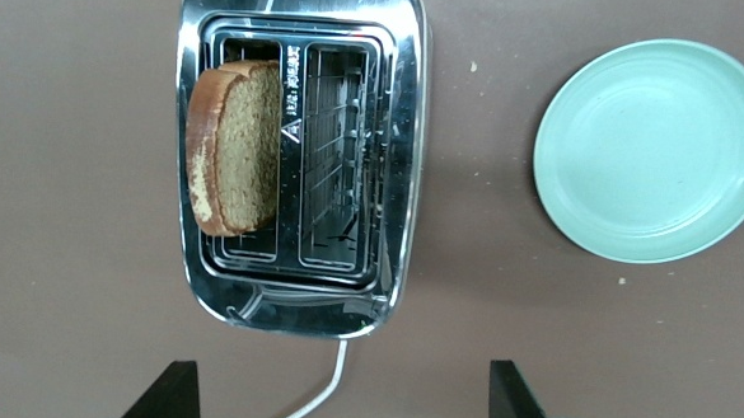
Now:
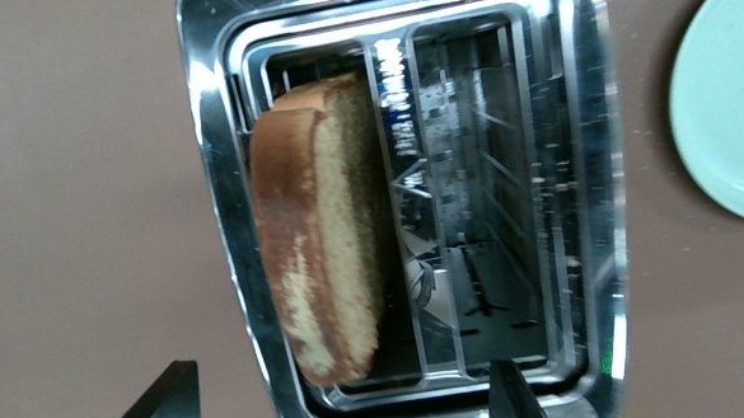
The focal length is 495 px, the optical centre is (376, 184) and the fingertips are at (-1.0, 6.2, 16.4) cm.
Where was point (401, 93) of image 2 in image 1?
[295, 78]
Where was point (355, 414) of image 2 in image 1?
[231, 270]
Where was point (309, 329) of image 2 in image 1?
[201, 189]
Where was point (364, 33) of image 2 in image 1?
[282, 39]
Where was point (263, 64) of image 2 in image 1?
[222, 41]
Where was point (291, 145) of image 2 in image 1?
[216, 88]
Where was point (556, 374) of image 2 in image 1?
[356, 276]
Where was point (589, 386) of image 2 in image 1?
[371, 287]
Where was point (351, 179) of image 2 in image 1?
[263, 123]
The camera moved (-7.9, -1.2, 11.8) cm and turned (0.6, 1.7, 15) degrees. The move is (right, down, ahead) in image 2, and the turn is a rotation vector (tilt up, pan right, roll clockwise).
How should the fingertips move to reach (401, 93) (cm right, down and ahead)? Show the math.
Match in image 1: (295, 78)
Lens distortion: small
With the camera's turn undone = (295, 78) rotated by (-0.6, -1.7, -15) degrees = (256, 109)
Disparity in x = 256 - 401 = -145 px
Pixels from centre = 256 - 376 = -120 px
Depth = (focal length * move right - pixels from centre * move ahead) / disparity = (495 * (-7.9) - (-120) * 11.8) / (-145) = (-3910.5 - (-1416)) / (-145) = -2494.5 / (-145) = 17.2 cm
Right of the camera = (x - centre x) * depth / focal length = (401 - 376) * 17.2 / 495 = 0.9 cm
Down from the camera = (y - centre y) * depth / focal length = (93 - 184) * 17.2 / 495 = -3.2 cm
From the fingertips = (right, down, depth) - fingertips = (0.9, -3.2, 17.2) - (-1.0, 6.2, 16.4) = (1.9, -9.4, 0.8) cm
Between the fingers? no
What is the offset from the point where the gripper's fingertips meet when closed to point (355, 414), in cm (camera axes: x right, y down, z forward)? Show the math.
Match in image 1: (231, 270)
Lens distortion: small
With the camera's turn undone = (231, 270) rotated by (-0.6, -1.7, -15) degrees = (243, 313)
Disparity in x = 243 - 355 = -112 px
Pixels from centre = 243 - 376 = -133 px
Depth = (focal length * move right - pixels from centre * move ahead) / disparity = (495 * (-7.9) - (-133) * 11.8) / (-112) = (-3910.5 - (-1569.4)) / (-112) = -2341.1 / (-112) = 20.9 cm
Right of the camera = (x - centre x) * depth / focal length = (355 - 376) * 20.9 / 495 = -0.9 cm
Down from the camera = (y - centre y) * depth / focal length = (414 - 184) * 20.9 / 495 = 9.7 cm
From the fingertips = (right, down, depth) - fingertips = (-0.9, 9.7, 20.9) - (-1.0, 6.2, 16.4) = (0.1, 3.5, 4.5) cm
Between the fingers? no
